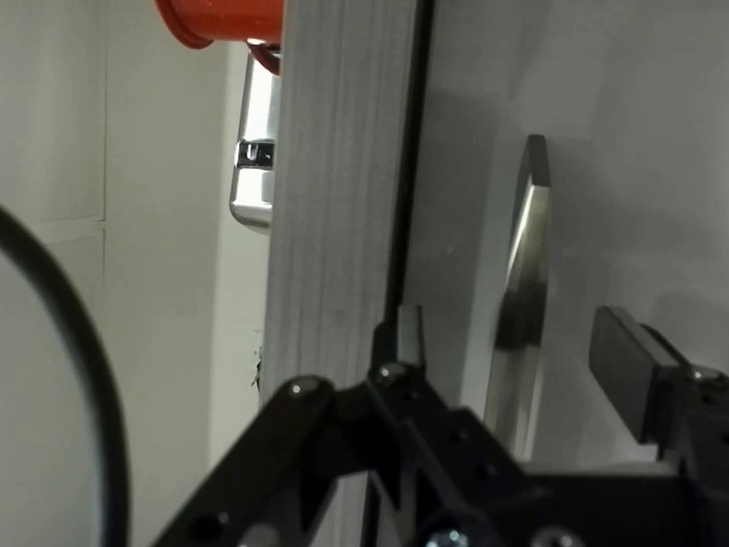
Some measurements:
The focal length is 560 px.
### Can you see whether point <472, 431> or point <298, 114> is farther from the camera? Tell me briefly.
Point <298, 114>, I'd say.

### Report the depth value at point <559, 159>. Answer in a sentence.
The depth is 17.2cm.

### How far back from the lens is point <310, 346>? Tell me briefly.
17.3cm, roughly.

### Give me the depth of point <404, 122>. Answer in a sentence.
It's roughly 16.1cm from the lens.

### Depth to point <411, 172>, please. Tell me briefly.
About 17.3cm.

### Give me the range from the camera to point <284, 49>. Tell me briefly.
Close to 16.1cm.

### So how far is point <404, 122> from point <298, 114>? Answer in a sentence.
It comes to 3.1cm.

